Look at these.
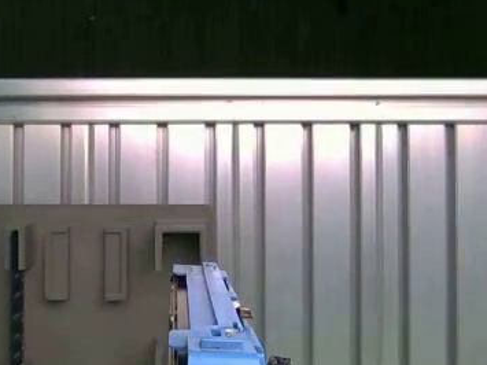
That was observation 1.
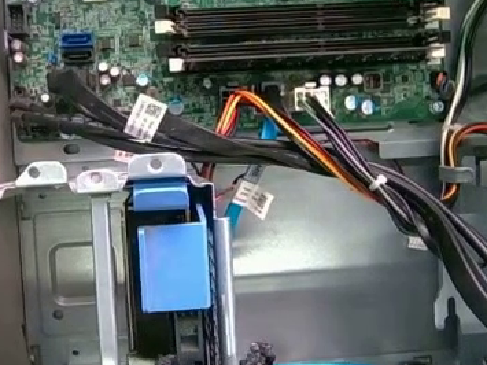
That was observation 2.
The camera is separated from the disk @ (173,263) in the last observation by 162 millimetres.
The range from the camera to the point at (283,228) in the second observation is 330 millimetres.
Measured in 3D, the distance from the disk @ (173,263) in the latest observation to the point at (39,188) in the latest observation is 47 millimetres.
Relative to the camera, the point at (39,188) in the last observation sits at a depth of 161 millimetres.
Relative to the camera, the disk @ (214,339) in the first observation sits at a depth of 145 millimetres.
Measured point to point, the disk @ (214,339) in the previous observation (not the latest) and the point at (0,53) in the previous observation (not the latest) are 1240 millimetres apart.
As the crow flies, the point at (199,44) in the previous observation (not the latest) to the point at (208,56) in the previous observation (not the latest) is 34 millimetres.
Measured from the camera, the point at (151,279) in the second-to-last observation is 431 millimetres away.
